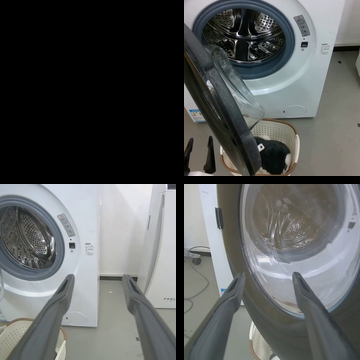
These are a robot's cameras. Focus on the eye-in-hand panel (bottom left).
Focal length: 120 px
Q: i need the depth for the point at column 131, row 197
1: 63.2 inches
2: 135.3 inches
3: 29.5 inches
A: 3
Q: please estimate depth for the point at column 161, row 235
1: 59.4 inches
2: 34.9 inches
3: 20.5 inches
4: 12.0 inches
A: 3
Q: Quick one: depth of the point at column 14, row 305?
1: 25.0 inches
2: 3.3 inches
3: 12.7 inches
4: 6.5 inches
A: 1
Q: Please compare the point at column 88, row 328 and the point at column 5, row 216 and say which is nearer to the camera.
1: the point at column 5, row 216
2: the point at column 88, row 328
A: 1
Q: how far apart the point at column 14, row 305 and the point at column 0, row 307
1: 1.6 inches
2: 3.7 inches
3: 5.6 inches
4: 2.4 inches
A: 2
